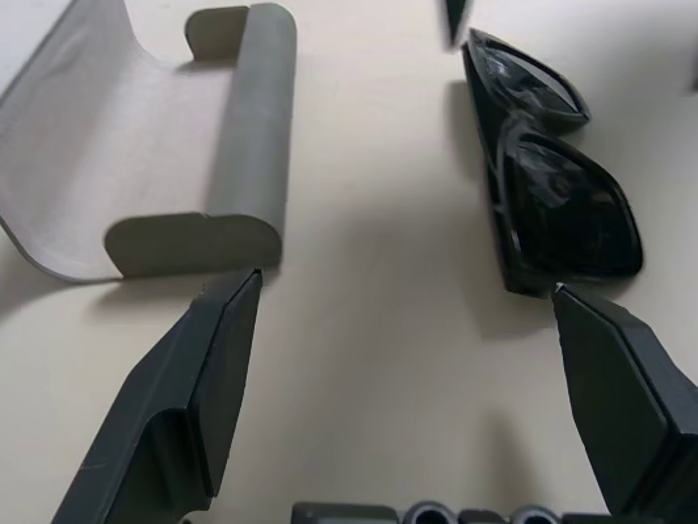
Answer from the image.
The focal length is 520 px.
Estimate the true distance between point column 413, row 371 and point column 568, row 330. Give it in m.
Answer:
About 0.05 meters
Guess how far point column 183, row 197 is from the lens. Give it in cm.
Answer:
About 21 centimeters
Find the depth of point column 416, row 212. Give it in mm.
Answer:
About 199 millimeters
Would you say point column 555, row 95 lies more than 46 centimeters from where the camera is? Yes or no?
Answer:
No
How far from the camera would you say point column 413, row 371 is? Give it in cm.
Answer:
About 15 centimeters
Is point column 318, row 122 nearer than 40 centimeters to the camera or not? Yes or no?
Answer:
Yes
